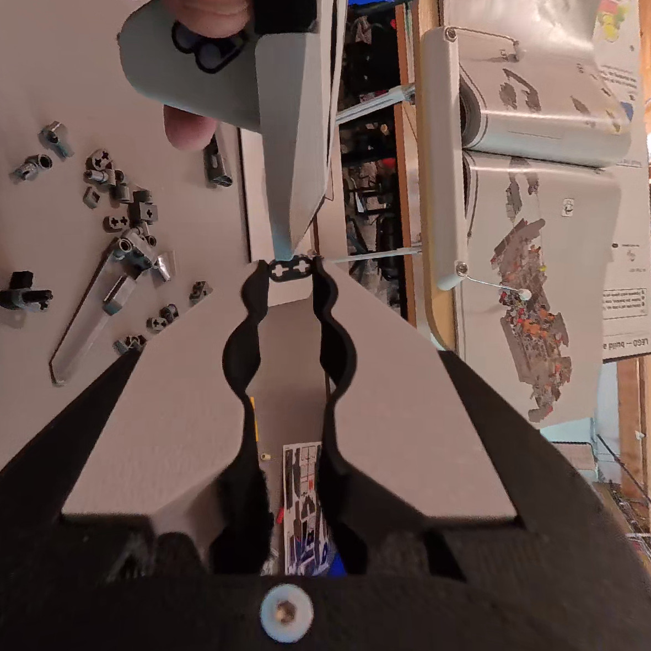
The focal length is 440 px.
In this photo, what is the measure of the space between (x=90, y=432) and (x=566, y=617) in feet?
0.24

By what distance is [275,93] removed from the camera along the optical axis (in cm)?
10.9

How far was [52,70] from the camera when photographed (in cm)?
19.7

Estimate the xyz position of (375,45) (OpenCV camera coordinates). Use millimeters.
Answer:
(317, -1856, 2883)

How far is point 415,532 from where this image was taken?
0.07 meters

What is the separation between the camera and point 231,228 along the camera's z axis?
14.30 inches

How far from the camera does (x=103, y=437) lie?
0.238ft

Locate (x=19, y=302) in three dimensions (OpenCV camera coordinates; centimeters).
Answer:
(-12.4, -1.0, 16.9)

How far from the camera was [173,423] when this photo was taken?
0.08 meters

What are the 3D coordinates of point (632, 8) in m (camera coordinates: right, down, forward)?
(0.332, -0.348, 0.498)

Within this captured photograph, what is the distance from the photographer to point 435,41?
0.36 meters

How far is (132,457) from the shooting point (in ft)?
0.23

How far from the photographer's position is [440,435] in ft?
0.26
